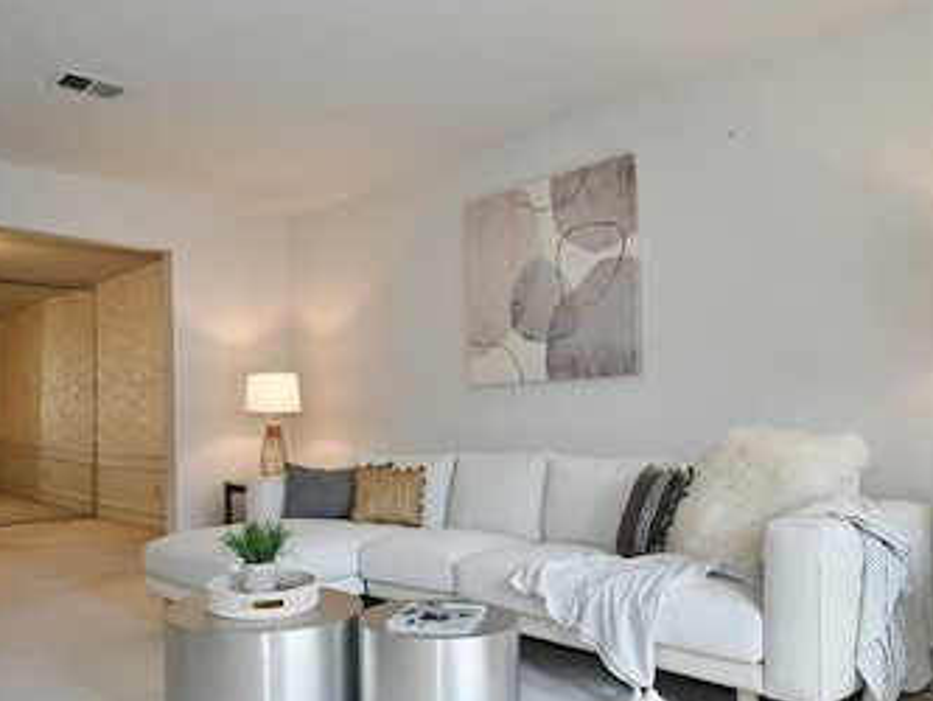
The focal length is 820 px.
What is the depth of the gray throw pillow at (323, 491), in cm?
423.4
